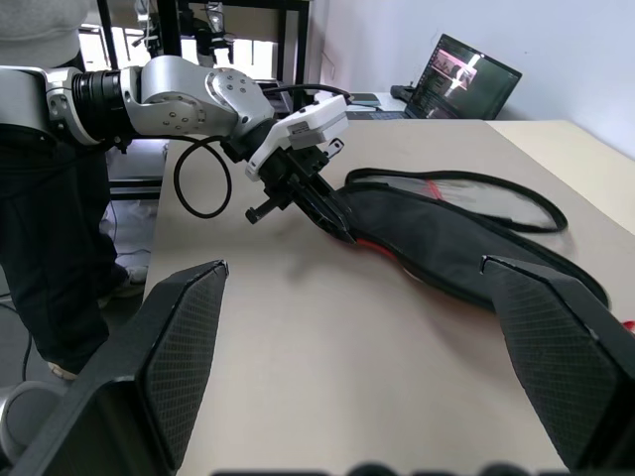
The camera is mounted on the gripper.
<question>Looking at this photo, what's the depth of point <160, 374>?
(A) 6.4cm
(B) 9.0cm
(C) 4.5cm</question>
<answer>(A) 6.4cm</answer>
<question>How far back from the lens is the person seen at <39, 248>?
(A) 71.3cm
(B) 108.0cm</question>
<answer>(A) 71.3cm</answer>
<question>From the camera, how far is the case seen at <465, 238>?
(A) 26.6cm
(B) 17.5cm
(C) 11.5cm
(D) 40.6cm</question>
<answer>(D) 40.6cm</answer>
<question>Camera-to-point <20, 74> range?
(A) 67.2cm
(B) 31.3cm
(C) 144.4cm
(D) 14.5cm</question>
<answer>(B) 31.3cm</answer>
